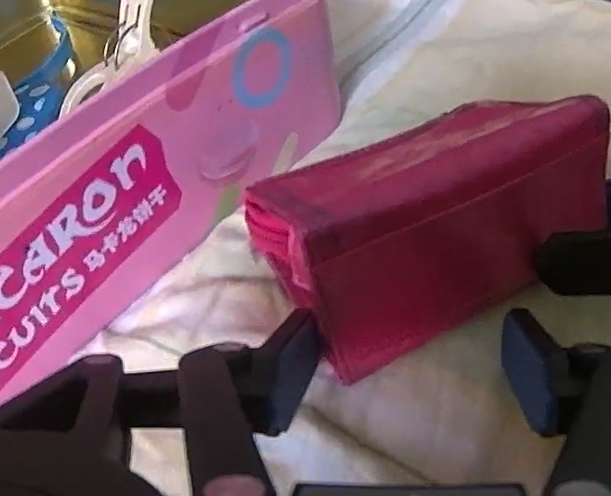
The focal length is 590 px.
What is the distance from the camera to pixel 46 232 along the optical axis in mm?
155

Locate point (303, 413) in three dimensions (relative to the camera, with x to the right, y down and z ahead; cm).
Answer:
(-0.1, 4.3, 15.0)

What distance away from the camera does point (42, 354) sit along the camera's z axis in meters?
0.168

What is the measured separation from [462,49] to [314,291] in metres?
0.175

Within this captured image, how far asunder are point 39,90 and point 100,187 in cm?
15.7

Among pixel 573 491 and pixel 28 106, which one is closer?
pixel 573 491

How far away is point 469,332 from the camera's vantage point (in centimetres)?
15.9

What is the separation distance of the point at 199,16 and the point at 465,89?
0.459 feet

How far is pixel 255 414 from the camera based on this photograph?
101 millimetres

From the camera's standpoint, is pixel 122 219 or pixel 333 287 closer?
pixel 333 287

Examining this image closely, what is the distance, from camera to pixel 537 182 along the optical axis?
147 millimetres

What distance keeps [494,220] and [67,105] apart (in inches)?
7.66

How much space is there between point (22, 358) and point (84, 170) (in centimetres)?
6.0

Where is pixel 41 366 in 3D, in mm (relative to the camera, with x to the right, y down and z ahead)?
(-83, 37, 169)

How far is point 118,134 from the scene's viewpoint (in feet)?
0.530

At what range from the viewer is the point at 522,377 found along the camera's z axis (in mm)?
117

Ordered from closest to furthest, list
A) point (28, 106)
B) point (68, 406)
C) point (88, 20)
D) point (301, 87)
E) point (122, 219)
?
point (68, 406)
point (122, 219)
point (301, 87)
point (28, 106)
point (88, 20)

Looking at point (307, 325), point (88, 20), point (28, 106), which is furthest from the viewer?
point (88, 20)

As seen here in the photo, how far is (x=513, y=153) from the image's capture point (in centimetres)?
14.3

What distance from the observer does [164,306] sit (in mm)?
184

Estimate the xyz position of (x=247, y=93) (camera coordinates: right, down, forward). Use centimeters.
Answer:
(-2.0, -5.1, 19.4)

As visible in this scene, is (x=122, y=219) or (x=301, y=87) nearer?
(x=122, y=219)
